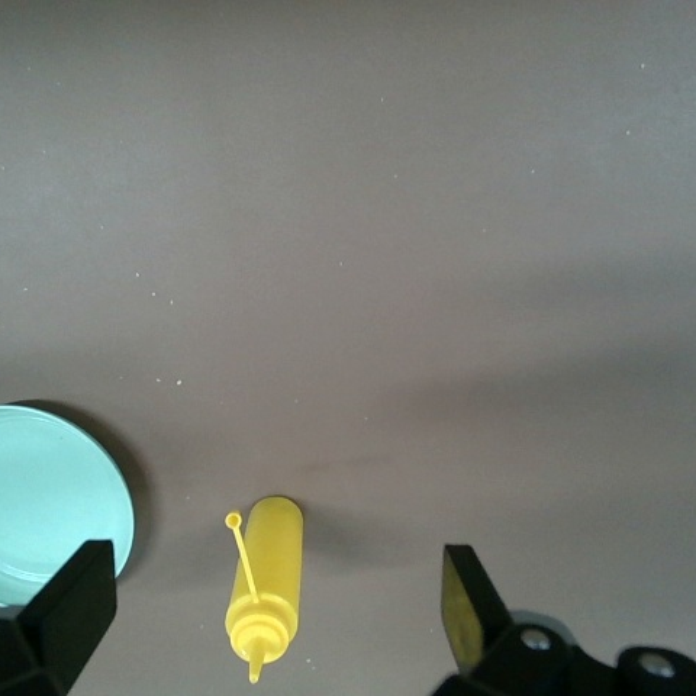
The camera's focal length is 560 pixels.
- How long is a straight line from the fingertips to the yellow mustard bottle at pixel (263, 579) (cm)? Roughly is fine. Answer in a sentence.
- Measured at the fingertips, my distance to the yellow mustard bottle at pixel (263, 579) is 24 cm.
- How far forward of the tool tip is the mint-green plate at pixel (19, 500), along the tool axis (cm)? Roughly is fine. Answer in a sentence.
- Depth-wise, along the approach, the mint-green plate at pixel (19, 500) lies in front of the fingers by 33 cm.
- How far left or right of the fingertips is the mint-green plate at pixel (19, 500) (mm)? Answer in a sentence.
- To line the gripper up with the mint-green plate at pixel (19, 500), it needs to move 260 mm left.
